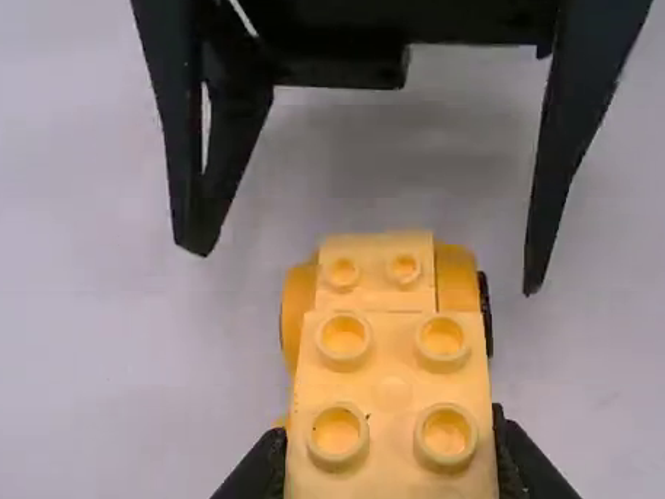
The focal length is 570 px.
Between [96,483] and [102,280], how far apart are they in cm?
7.5

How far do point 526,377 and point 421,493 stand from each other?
98 mm

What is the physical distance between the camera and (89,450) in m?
0.181

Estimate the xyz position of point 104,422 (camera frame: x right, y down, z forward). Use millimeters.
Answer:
(-72, 55, 186)

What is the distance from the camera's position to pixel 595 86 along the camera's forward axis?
0.413 feet

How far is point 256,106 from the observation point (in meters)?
0.197

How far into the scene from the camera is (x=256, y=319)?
0.196m

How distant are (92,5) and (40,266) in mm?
185

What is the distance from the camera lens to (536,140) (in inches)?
8.61

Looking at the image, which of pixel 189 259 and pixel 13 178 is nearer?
pixel 189 259

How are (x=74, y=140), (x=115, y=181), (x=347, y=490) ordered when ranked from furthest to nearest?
1. (x=74, y=140)
2. (x=115, y=181)
3. (x=347, y=490)

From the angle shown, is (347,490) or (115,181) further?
(115,181)

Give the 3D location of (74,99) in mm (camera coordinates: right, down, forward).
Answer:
(-125, -73, 289)

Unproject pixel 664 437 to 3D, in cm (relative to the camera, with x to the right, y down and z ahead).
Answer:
(9.2, 5.2, 14.9)

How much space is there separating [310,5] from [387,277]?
9.7 cm

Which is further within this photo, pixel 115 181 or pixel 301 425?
pixel 115 181

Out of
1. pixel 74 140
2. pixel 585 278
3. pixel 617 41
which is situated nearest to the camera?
pixel 617 41

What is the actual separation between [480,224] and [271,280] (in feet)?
0.254

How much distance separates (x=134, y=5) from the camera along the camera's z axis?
15.8cm

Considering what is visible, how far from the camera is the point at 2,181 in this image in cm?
26.3

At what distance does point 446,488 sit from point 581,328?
111mm

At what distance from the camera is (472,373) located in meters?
0.092

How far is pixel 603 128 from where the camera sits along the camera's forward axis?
21.6cm
